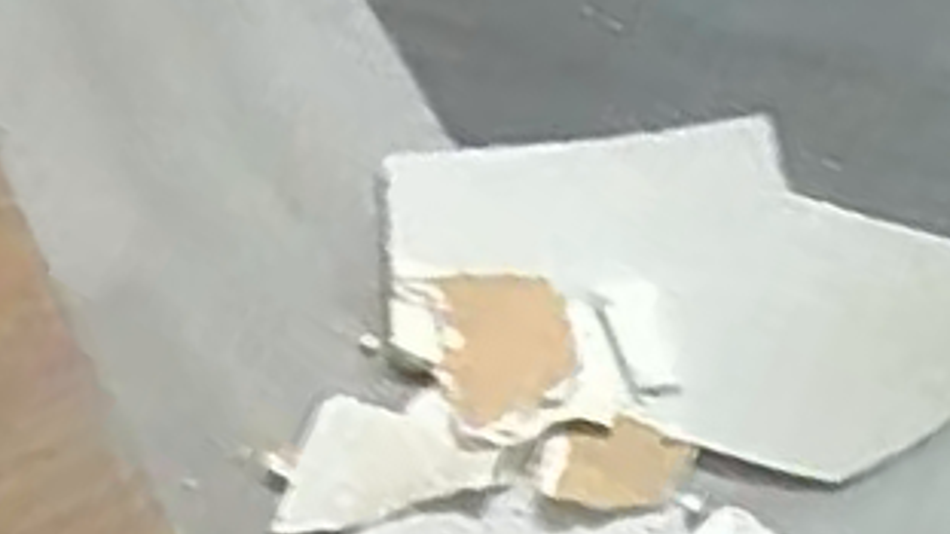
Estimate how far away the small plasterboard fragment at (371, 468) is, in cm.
123.2
